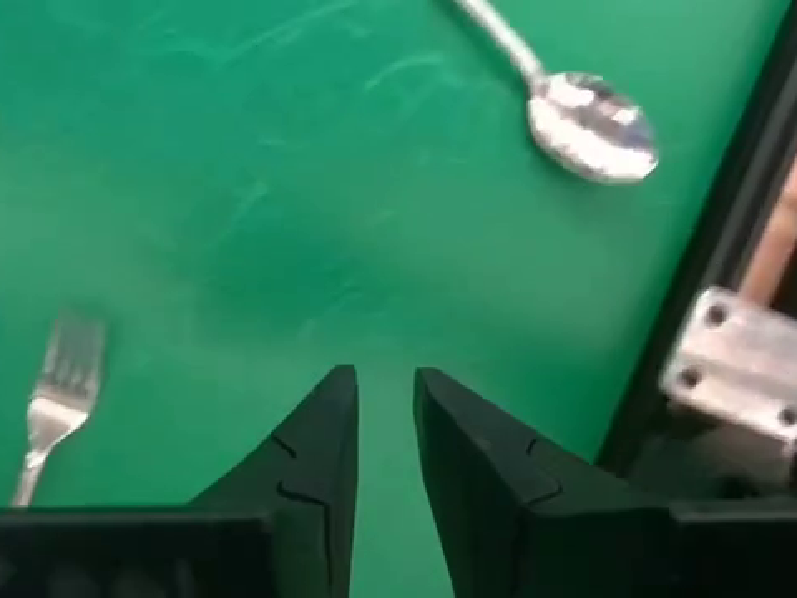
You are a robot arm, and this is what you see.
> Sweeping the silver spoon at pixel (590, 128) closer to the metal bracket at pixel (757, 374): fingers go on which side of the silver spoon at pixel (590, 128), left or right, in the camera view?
left
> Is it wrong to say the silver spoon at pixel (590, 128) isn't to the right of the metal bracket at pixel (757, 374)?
no
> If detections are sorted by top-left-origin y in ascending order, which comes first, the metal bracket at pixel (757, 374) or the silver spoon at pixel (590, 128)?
the silver spoon
